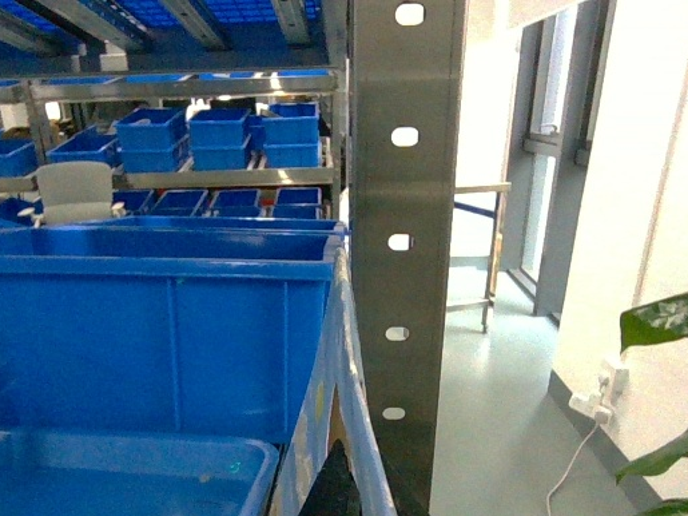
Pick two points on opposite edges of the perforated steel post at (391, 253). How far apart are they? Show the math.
Real size ≈ 4.8 cm
Opposite edges: (350, 253), (449, 253)
Size in pixels = 449 − 350 = 99 px
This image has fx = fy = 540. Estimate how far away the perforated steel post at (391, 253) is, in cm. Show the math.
Distance from the camera = focal length × real size ÷ size in pixels = 540 × 4.8 ÷ 99 = 26.2 cm
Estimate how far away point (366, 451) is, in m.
0.09
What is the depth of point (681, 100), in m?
1.29
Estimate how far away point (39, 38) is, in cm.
91.4
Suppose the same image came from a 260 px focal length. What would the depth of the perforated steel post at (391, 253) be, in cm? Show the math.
Distance from the camera = focal length × real size ÷ size in pixels = 260 × 4.8 ÷ 99 = 12.6 cm
